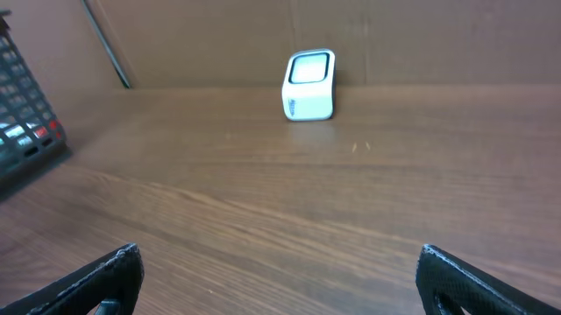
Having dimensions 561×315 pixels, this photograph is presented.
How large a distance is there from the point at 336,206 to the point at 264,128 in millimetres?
248

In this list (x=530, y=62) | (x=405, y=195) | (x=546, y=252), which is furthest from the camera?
(x=530, y=62)

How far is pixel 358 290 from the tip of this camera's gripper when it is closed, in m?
0.195

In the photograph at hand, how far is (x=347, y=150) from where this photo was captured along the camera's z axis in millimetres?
427

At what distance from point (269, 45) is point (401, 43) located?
0.285 meters

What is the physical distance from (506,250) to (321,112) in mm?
329

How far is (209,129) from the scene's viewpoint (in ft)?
1.903

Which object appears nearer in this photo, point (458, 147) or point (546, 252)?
point (546, 252)

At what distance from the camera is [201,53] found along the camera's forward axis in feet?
2.523

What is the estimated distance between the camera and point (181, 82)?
874 mm

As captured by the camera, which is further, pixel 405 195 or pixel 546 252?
pixel 405 195

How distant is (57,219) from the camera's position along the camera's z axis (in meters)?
0.440

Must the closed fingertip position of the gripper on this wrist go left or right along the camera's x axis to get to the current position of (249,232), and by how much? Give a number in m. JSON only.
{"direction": "left", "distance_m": 0.033}

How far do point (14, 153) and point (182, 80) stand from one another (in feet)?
1.506

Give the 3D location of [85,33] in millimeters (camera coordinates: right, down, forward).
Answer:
(-640, -409, 937)

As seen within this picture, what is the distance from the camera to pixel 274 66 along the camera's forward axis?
683 mm

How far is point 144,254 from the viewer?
0.344m

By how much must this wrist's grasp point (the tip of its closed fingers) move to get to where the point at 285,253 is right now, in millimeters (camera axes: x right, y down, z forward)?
(8, 69, 209)

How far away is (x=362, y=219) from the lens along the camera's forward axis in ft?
1.042

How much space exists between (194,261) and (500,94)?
53.2 centimetres

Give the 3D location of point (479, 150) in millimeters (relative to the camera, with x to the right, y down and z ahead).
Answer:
(264, -8, 369)

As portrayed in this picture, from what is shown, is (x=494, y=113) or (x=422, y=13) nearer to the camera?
(x=494, y=113)

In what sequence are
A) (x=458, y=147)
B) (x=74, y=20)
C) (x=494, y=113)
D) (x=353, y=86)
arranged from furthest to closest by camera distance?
(x=74, y=20) > (x=353, y=86) > (x=494, y=113) > (x=458, y=147)

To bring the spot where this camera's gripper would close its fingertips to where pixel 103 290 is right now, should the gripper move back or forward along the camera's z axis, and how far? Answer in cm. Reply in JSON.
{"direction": "back", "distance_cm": 1.9}

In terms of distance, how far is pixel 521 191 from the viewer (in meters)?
0.304

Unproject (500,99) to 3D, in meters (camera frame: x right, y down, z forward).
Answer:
(0.358, -0.091, 0.452)

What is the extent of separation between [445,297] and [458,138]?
382 mm
